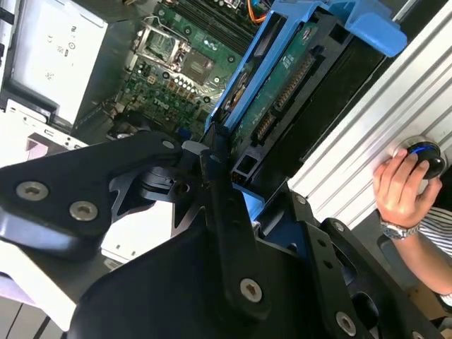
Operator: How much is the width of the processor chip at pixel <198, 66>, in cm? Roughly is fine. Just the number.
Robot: 4
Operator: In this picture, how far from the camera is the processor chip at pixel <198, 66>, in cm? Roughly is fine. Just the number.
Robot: 43
